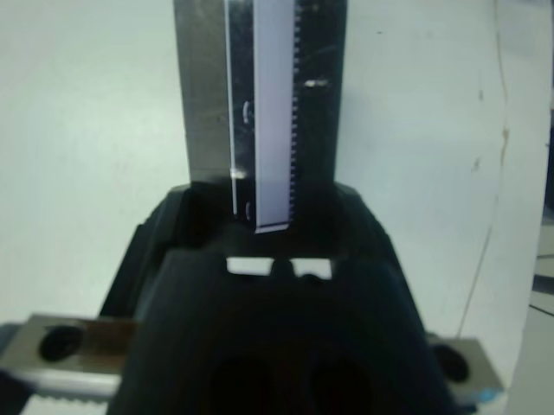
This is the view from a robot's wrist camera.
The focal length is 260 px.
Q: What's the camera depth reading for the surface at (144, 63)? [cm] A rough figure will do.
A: Somewhere near 16 centimetres.
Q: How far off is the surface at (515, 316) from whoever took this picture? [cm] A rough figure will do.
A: Looks like 19 centimetres.
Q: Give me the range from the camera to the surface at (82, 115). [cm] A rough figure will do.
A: Close to 16 centimetres.
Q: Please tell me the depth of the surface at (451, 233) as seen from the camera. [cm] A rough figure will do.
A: Around 19 centimetres.
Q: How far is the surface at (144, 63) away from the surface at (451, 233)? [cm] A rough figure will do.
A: Just about 24 centimetres.
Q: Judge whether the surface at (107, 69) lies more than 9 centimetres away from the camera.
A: yes
